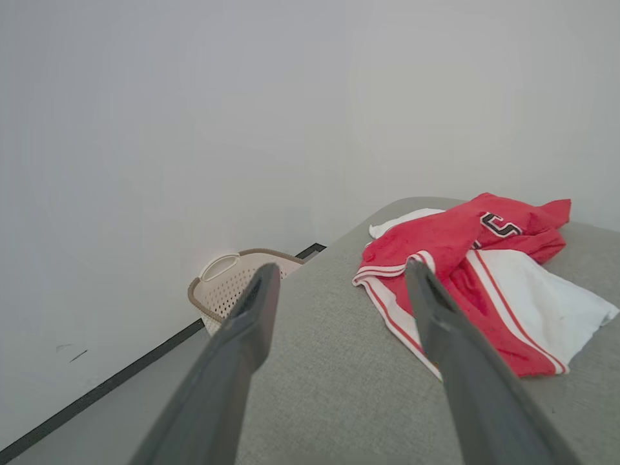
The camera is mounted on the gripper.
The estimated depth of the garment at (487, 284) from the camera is 11 inches.
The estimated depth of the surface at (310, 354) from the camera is 11 inches.
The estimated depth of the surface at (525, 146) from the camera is 23 inches.
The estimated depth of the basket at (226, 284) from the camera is 35 inches.
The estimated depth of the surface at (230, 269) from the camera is 36 inches.
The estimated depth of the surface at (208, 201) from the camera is 32 inches.
